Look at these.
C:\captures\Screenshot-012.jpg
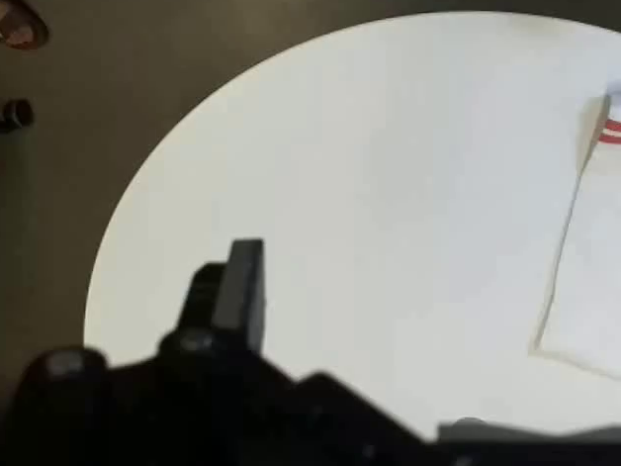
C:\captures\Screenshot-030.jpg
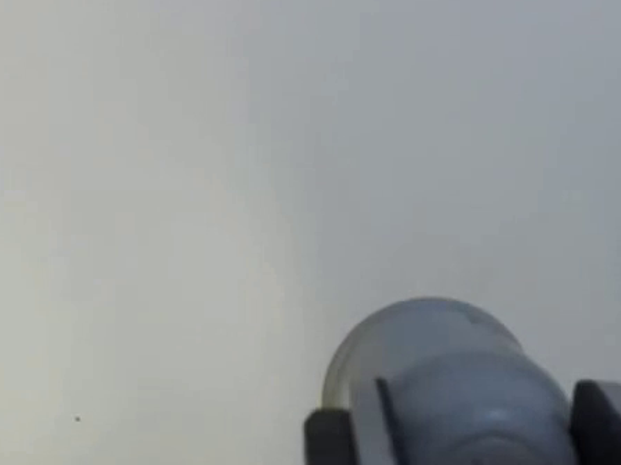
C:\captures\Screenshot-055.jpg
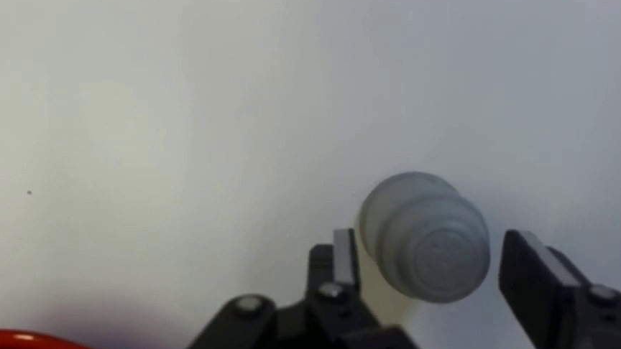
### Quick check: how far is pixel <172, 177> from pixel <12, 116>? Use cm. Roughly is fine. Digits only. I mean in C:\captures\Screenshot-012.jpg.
107

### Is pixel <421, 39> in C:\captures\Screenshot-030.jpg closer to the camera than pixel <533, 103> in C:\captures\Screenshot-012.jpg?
yes

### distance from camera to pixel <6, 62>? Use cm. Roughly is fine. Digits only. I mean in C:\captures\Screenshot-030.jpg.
38

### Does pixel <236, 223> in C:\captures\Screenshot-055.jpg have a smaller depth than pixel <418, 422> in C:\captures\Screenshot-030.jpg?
no

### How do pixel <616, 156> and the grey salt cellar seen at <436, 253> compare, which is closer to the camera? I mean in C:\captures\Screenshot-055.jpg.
grey salt cellar seen at <436, 253>

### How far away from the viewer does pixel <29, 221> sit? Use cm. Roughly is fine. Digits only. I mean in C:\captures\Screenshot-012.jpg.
186

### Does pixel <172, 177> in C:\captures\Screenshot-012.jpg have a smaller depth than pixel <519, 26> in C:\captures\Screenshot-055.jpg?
no

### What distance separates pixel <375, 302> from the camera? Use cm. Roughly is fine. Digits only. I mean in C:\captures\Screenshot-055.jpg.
23

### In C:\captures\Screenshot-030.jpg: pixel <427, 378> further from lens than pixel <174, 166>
no

